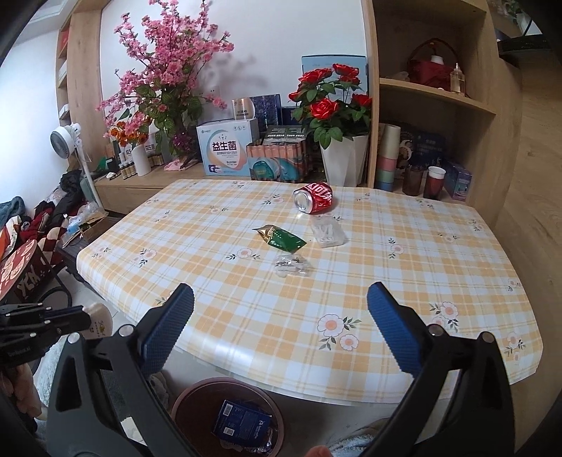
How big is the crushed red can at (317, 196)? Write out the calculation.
Real size ≈ 10.3 cm
Opposite edges: (294, 202), (332, 193)
Size in the image = sqrt((332 - 294)^2 + (202 - 193)^2) = 39 px
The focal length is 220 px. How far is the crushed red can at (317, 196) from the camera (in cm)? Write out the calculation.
Distance from the camera = focal length * real size / size in the image = 220 * 10.3 / 39 = 58.1 cm
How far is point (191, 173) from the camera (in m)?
1.01
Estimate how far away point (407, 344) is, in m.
0.07
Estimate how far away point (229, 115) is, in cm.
105.2
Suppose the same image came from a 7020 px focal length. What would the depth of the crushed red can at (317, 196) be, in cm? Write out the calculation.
Distance from the camera = focal length * real size / size in the image = 7020 * 10.3 / 39 = 1854.0 cm
